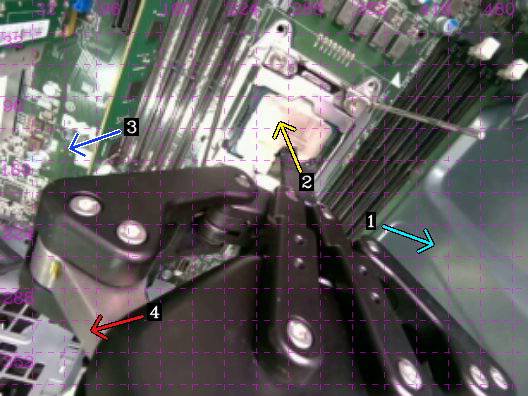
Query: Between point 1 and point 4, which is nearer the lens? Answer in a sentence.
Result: In this photo, of point 4 and point 1, the one closer to the camera is point 4.
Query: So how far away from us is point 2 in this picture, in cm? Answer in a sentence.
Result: Point 2 is at a depth of 17.6 cm.
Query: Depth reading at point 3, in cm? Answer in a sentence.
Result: The distance between the lens and point 3 is 19.0 cm.
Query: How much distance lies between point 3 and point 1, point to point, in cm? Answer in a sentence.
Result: In the real scene, point 3 and point 1 are separated by 21.3 cm, point to point.
